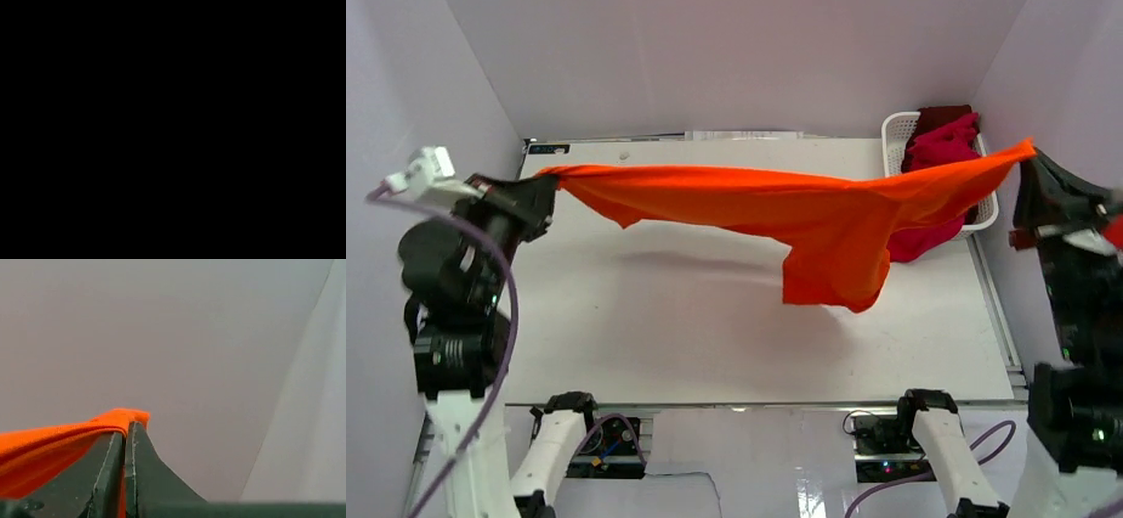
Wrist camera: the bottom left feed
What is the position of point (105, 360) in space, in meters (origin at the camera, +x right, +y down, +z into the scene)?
(-0.140, -0.058, 0.834)

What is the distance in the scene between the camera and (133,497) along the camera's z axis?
0.268ft

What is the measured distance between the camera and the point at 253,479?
0.881 metres

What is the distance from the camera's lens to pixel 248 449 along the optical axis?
895mm

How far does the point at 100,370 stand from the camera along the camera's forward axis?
839 mm

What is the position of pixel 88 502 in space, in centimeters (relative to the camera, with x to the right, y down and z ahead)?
(-1.6, 2.2, 7.6)

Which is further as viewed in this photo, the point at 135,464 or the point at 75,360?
the point at 75,360

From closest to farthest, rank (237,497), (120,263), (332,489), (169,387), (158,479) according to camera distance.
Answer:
(158,479), (332,489), (120,263), (169,387), (237,497)

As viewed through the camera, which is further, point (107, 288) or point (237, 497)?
point (237, 497)

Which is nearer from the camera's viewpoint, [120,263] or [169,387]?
[120,263]

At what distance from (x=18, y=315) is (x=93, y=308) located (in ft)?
0.511

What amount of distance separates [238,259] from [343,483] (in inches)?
18.00

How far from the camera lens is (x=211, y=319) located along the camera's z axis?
82.2 centimetres

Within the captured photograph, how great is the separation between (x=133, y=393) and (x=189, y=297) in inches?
8.99

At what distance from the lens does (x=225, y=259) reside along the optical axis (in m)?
0.794

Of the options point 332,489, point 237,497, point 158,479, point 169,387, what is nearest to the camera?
point 158,479

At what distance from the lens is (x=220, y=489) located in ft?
3.003

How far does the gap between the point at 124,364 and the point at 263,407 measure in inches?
12.10

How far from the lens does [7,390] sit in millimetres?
840

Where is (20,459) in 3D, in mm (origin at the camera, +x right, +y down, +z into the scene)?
(-47, 22, 121)

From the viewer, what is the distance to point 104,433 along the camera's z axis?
127 millimetres

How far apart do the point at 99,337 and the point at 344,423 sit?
479mm

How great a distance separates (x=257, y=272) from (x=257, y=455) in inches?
15.14
